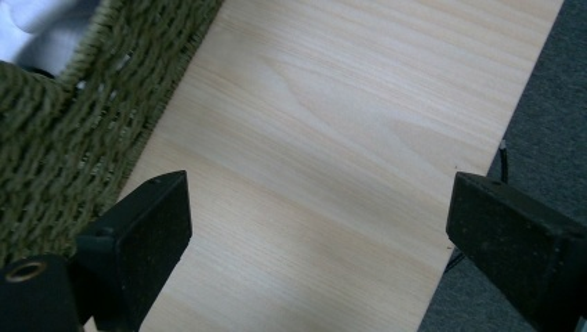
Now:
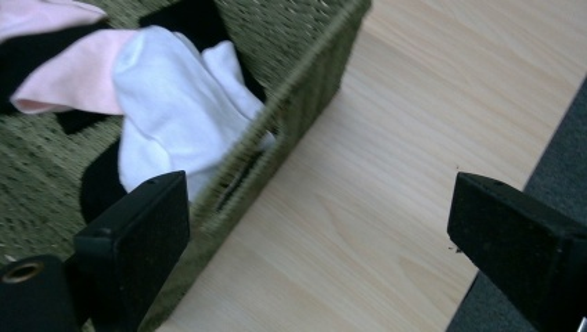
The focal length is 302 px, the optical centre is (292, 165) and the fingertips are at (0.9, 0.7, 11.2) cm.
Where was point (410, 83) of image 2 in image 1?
out of view
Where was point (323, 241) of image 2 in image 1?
[279, 117]
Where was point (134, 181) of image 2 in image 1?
out of view
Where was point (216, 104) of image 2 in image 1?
out of view
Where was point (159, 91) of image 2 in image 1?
out of view
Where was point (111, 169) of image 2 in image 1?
out of view
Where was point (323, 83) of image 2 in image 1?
out of view
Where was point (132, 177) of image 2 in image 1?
out of view
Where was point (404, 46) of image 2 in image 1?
out of view
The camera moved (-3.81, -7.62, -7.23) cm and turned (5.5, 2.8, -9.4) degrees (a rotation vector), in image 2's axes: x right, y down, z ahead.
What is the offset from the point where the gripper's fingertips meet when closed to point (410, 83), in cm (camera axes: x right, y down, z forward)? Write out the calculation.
In image 1: out of view, so can't triangulate
Depth by eye ~ 27.9 cm
Right of the camera = (x - centre x) * depth / focal length = (410 - 292) * 27.9 / 302 = 10.9 cm
Down from the camera = (y - centre y) * depth / focal length = (83 - 165) * 27.9 / 302 = -7.6 cm
Offset = (right, down, depth) - fingertips = (10.9, -7.6, 27.9) - (0.9, 0.7, 11.2) = (10.0, -8.3, 16.7) cm
Between the fingers? no
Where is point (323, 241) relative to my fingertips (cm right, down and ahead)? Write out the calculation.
In image 1: (279, 117)
Lens distortion: small
With the camera's turn undone = (279, 117) rotated by (-5.5, -2.8, 9.4) degrees = (270, 143)
Parallax in y = 143 - 241 = -98 px
Pixels from centre = 143 - 165 = -22 px
Depth = (focal length * move down - pixels from centre * move ahead) / parallax = (302 * (-7.62) - (-22) * (-7.23)) / (-98) = (-2301.24 - 159.06) / (-98) = -2460.3 / (-98) = 25.1 cm
Right of the camera = (x - centre x) * depth / focal length = (323 - 292) * 25.1 / 302 = 2.6 cm
Down from the camera = (y - centre y) * depth / focal length = (241 - 165) * 25.1 / 302 = 6.3 cm
Offset = (right, down, depth) - fingertips = (2.6, 6.3, 25.1) - (0.9, 0.7, 11.2) = (1.7, 5.6, 13.9) cm
Between the fingers? no
